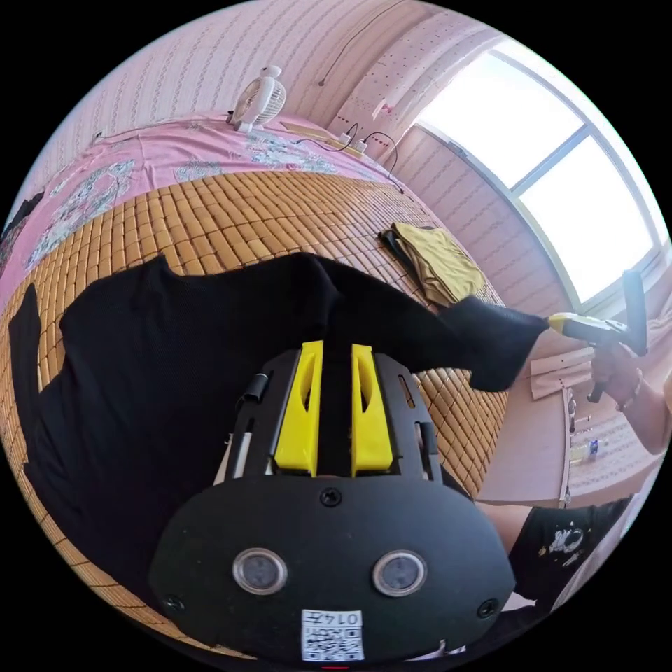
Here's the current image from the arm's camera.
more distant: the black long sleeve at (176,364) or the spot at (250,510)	the black long sleeve at (176,364)
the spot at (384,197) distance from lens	59.2 cm
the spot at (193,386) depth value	16.4 cm
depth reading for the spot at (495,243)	105.4 cm
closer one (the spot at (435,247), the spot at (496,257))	the spot at (435,247)
